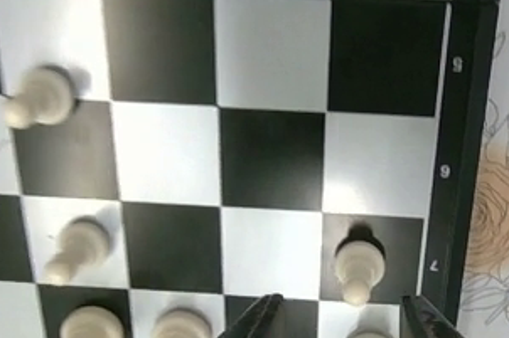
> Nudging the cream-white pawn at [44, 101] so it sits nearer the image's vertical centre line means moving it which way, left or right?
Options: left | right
right
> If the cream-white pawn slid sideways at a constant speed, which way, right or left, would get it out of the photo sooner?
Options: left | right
left
